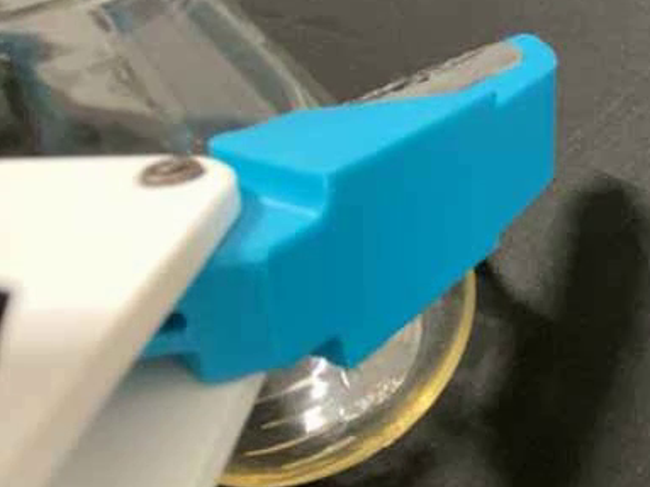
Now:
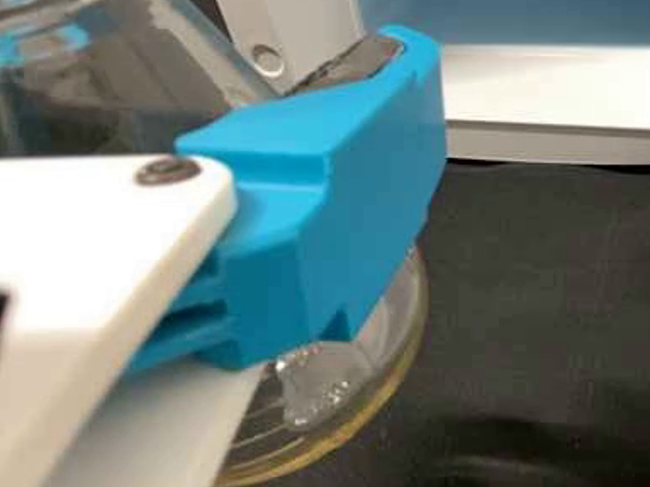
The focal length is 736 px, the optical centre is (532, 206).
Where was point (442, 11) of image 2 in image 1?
out of view
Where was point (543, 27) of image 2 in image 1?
out of view
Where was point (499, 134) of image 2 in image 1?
out of view
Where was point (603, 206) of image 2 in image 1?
out of view
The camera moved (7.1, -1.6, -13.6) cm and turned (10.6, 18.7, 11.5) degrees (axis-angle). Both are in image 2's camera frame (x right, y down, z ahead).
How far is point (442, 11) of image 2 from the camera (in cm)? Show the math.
In image 1: out of view, so can't triangulate
Depth by eye ≈ 51.7 cm
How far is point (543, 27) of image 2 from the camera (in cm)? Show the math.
In image 1: out of view, so can't triangulate
Depth by eye ≈ 48.0 cm
